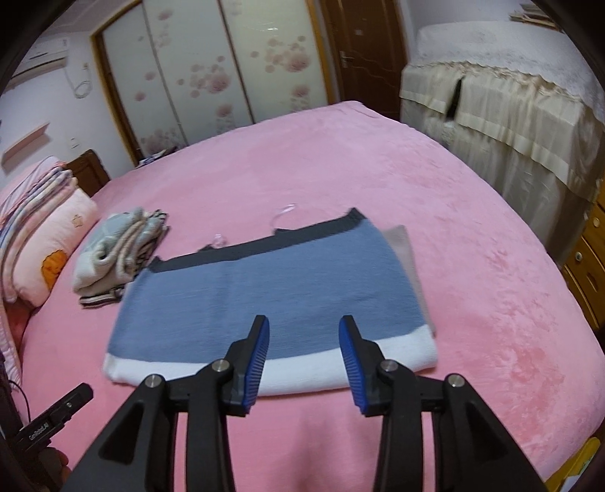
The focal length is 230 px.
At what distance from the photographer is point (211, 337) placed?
257 mm

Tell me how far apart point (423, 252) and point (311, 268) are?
0.160 meters

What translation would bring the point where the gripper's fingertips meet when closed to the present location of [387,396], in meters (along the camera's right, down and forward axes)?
(0.026, 0.008, -0.065)

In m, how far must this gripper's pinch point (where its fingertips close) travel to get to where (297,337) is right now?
0.120

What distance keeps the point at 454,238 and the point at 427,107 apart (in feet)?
4.268

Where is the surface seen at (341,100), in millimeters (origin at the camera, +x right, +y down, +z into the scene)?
(435, -1870, 2197)

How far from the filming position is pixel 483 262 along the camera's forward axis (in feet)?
0.855

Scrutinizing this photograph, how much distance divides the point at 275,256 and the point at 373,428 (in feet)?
0.833

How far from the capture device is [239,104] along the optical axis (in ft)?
5.520

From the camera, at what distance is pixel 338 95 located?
215.8 centimetres

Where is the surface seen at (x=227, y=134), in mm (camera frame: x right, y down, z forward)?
(-485, -794, 1242)

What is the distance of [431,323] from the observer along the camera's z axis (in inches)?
8.72

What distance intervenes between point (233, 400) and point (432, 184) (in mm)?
486

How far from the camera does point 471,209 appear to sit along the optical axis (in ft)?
1.103

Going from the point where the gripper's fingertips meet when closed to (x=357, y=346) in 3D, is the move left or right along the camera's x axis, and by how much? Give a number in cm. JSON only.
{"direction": "right", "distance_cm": 2.1}

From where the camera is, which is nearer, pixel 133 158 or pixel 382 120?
pixel 382 120

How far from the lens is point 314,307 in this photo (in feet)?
0.858

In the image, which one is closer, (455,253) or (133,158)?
(455,253)

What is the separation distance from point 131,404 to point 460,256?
1.201ft

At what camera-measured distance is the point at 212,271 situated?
33.8 centimetres

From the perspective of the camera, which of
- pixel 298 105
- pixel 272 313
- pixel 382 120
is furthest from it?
pixel 298 105

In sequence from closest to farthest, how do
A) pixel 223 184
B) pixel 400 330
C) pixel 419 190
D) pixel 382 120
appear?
pixel 400 330 < pixel 419 190 < pixel 223 184 < pixel 382 120

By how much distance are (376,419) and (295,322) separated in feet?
0.453

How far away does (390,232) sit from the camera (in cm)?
31.6

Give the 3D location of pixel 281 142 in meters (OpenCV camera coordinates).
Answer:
(-0.087, -0.447, 0.793)

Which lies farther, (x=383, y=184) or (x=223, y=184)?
(x=223, y=184)

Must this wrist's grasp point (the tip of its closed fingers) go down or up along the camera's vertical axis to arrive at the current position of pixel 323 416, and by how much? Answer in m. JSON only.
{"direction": "down", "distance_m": 0.112}
